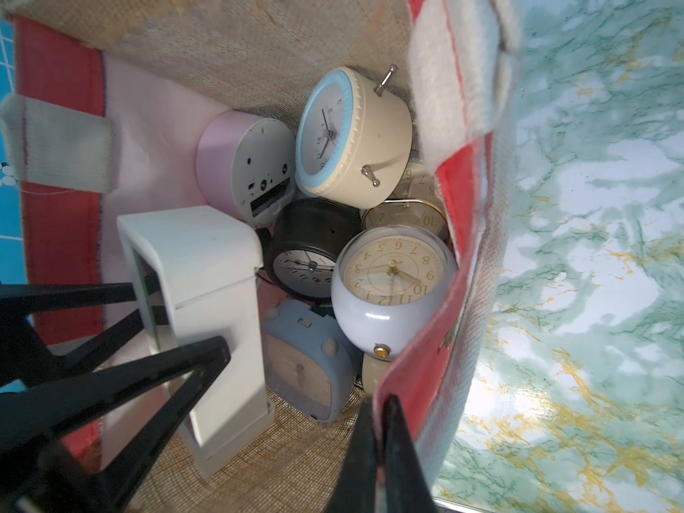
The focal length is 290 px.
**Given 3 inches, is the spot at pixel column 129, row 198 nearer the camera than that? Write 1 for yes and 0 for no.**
0

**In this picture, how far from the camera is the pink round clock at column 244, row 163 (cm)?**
22

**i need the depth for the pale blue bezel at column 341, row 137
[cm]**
18

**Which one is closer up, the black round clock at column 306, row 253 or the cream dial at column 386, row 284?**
cream dial

